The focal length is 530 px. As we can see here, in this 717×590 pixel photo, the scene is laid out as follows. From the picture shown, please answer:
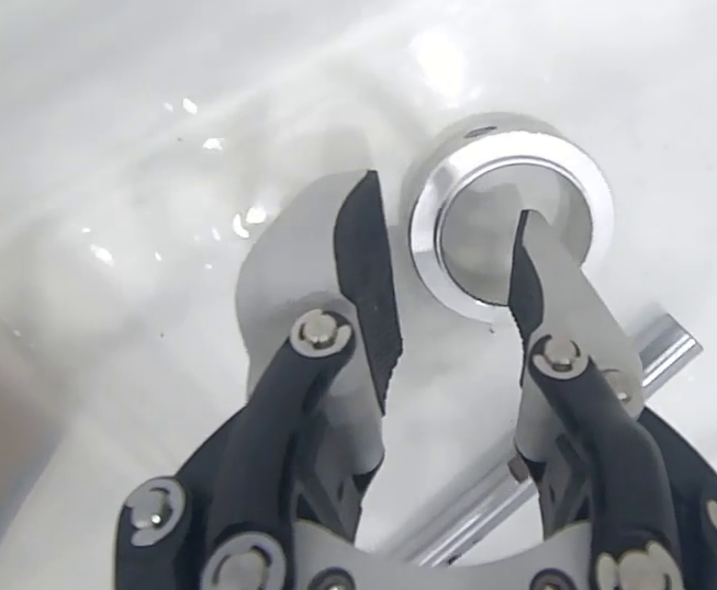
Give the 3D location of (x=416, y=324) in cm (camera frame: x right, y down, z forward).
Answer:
(1.7, 0.8, 15.1)

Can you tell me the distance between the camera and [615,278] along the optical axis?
144 mm

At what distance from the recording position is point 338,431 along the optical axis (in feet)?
0.307

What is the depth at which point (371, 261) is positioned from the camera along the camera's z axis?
113mm

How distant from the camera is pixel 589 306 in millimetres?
99

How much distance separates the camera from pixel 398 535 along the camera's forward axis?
0.188 m

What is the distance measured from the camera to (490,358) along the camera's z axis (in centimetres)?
15.6

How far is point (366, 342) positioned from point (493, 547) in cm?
13.1

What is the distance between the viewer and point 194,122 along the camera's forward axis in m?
0.124

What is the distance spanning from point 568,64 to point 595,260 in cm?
5.0

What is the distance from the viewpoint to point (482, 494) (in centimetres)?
17.7

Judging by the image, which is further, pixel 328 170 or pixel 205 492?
pixel 328 170

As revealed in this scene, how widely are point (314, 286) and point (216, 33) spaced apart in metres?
0.062

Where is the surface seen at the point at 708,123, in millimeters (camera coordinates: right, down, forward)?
(91, -44, 122)

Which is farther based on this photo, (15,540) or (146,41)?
(15,540)

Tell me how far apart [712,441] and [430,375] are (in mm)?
106
